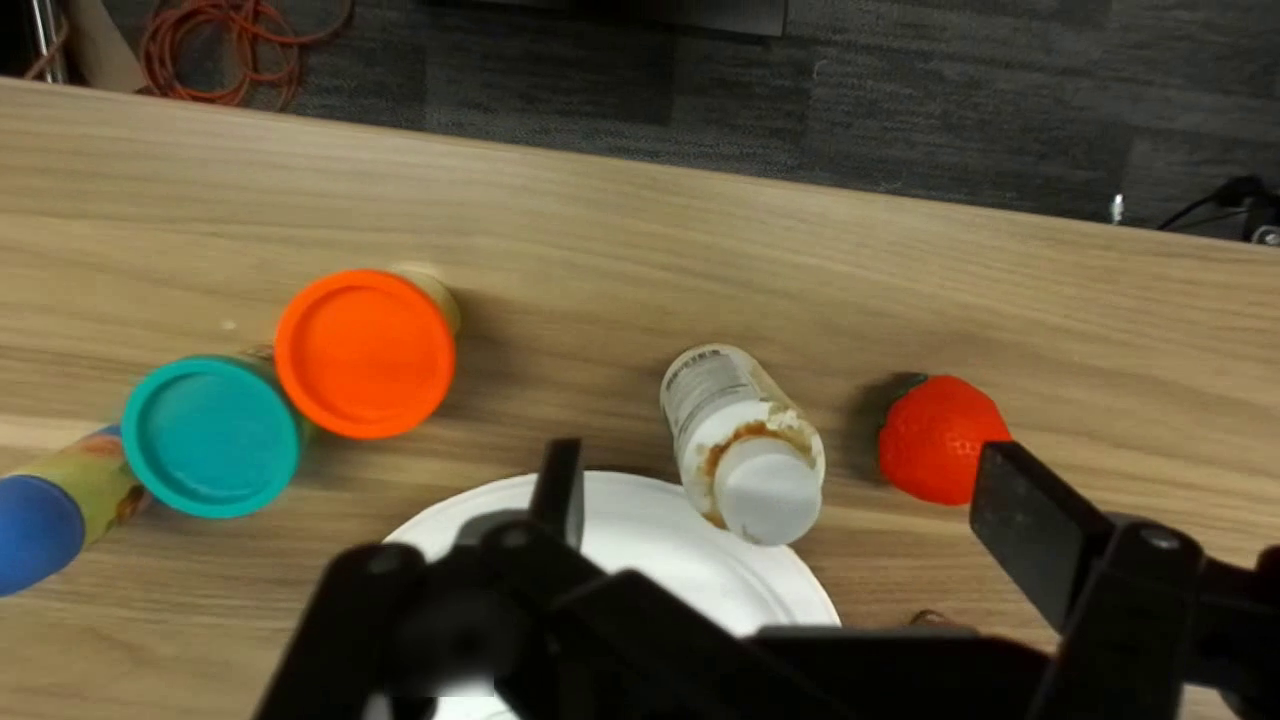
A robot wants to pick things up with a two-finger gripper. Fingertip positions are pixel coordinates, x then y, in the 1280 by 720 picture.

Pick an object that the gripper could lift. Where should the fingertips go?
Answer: [[647, 496], [838, 399]]

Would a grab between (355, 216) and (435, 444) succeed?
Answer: Yes

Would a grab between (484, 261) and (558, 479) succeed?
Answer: No

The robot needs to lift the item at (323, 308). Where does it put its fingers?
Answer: [[268, 293], [374, 451]]

